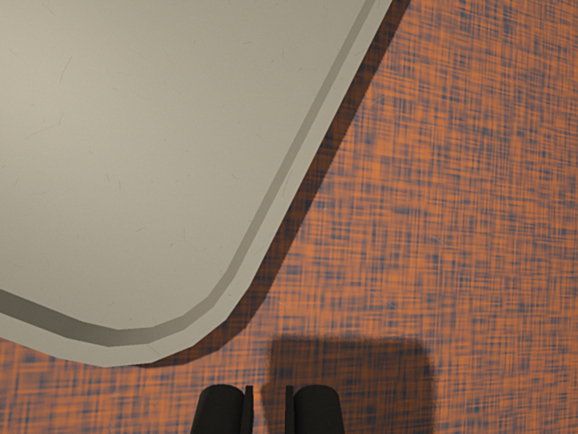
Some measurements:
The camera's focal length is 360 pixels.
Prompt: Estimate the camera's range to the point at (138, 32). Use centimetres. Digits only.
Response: 12.9

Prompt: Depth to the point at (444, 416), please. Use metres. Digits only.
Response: 0.169

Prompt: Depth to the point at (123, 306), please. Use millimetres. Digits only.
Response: 126

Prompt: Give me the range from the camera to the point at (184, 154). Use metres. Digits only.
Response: 0.133

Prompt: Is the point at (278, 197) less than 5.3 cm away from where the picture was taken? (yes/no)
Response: No

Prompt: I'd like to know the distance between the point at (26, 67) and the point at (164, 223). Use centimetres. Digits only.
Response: 6.6

